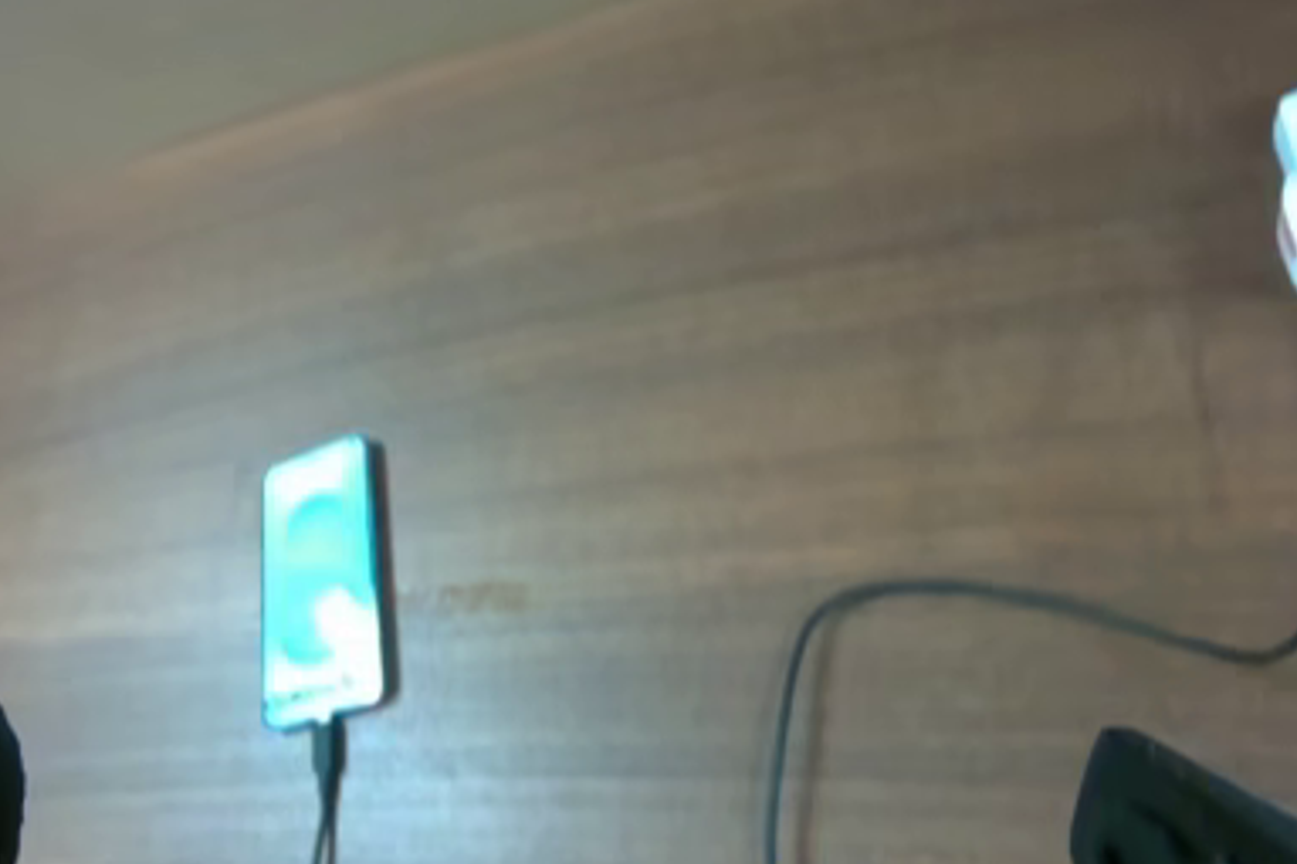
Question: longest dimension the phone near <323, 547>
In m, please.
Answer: 0.148

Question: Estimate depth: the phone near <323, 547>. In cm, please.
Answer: 57.5

